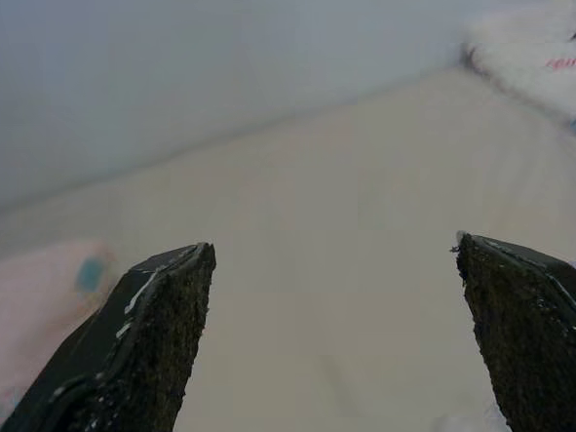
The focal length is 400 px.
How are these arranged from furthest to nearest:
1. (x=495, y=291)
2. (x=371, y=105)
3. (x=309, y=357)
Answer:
(x=371, y=105)
(x=309, y=357)
(x=495, y=291)

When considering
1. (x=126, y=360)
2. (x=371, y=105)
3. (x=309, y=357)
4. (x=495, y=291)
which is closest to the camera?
(x=126, y=360)

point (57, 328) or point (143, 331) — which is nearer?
point (143, 331)

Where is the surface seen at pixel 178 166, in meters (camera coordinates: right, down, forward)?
(-0.229, -0.104, 0.843)

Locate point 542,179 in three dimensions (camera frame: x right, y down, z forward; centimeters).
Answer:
(34.7, -4.9, 53.2)

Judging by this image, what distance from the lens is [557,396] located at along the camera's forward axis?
6.4 cm

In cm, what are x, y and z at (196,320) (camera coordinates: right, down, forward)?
(-2.2, 2.5, 9.6)

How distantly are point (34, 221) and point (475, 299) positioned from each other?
0.93 m

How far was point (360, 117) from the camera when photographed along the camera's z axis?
82.0cm

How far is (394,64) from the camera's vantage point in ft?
2.87

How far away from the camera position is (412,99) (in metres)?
0.82

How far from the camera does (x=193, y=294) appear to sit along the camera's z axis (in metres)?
0.09

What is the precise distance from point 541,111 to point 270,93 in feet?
1.70

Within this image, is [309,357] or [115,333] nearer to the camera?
[115,333]

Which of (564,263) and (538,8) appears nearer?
(564,263)

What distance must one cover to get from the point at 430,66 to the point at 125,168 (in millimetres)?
721

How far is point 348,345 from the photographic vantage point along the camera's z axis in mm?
424

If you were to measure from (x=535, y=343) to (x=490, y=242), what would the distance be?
0.092ft

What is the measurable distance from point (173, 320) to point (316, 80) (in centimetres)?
84.7

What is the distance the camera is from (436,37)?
0.86m

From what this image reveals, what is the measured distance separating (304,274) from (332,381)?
147 millimetres

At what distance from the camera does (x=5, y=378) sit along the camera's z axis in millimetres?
379

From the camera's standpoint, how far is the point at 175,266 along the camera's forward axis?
83 millimetres
